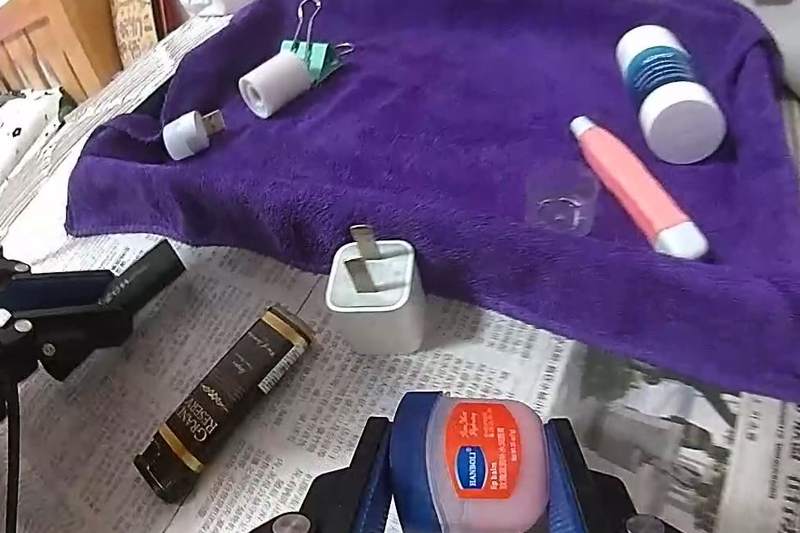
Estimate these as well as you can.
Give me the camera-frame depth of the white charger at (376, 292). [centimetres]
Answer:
Approx. 14.9 centimetres.
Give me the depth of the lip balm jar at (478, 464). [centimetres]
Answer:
Approx. 10.4 centimetres.
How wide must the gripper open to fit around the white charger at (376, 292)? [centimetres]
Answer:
Approx. 3.0 centimetres.
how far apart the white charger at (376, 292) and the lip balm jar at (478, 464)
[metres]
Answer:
Approx. 0.066 metres.
